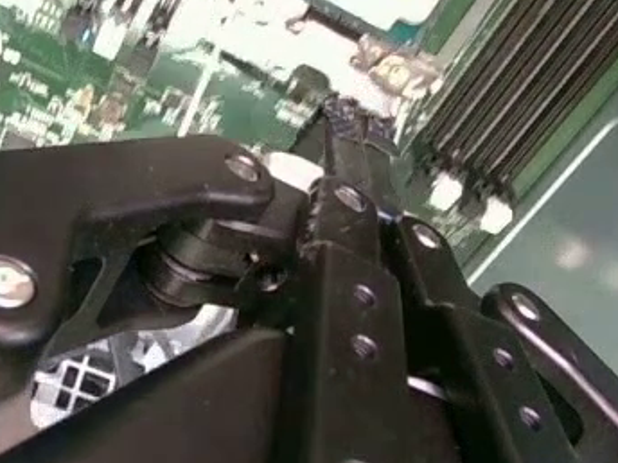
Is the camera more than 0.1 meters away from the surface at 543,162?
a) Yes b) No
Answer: a
